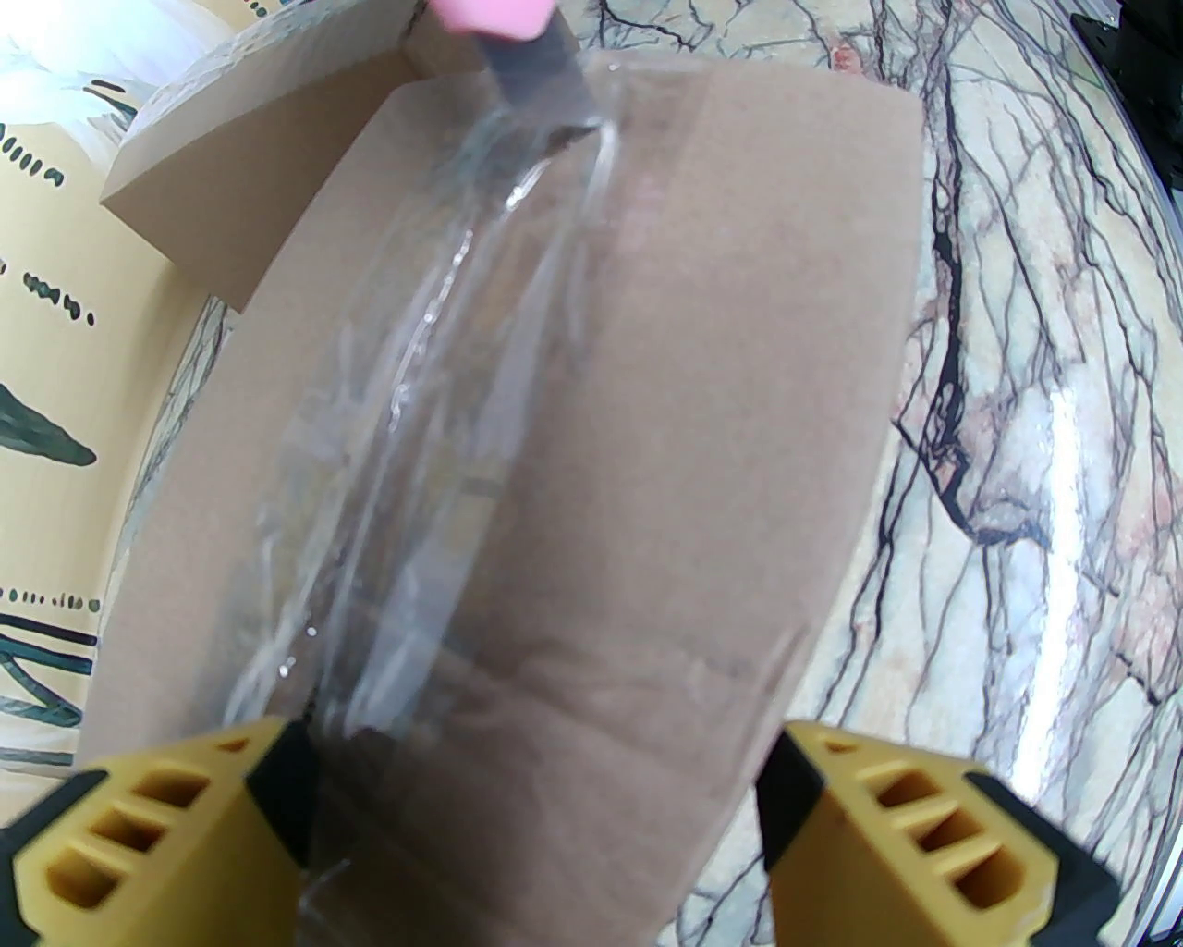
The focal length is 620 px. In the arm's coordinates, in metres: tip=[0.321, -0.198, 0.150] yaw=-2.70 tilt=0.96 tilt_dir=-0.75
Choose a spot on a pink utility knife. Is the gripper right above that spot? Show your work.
Pink utility knife: pixel (519, 34)
Going straight down, the gripper lands at: (504, 739)
Offset right in the image: about 0.027 m
Offset up in the image: about 0.097 m
Image right, in the arm's axes = (cos(yaw), sin(yaw)) = (cos(-2.70), sin(-2.70)) = (-0.904, -0.427)
Image up, in the arm's axes = (-sin(yaw), cos(yaw)) = (0.427, -0.904)
Move = offset right * image right + offset up * image up = 0.027 * (-0.904, -0.427) + 0.097 * (0.427, -0.904) = (0.017, -0.099) m
Target = tip + move = (0.321, -0.198) + (0.017, -0.099) = (0.338, -0.297) m
Length of the move = sqrt(0.017^2 + (-0.099)^2) = 0.100 m
Lined up (within 0.02 m)? 0.100 >= 0.02, so no
